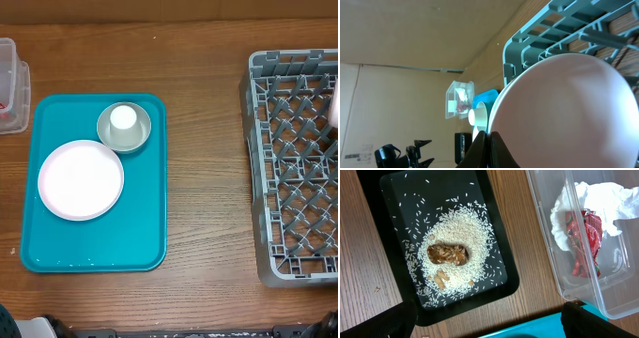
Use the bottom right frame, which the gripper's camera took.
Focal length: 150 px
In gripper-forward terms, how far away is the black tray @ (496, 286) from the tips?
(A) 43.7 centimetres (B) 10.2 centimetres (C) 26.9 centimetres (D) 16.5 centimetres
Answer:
(D) 16.5 centimetres
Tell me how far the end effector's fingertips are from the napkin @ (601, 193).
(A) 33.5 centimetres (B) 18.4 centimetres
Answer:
(A) 33.5 centimetres
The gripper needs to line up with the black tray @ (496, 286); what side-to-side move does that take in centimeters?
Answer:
Right 1.4 centimetres
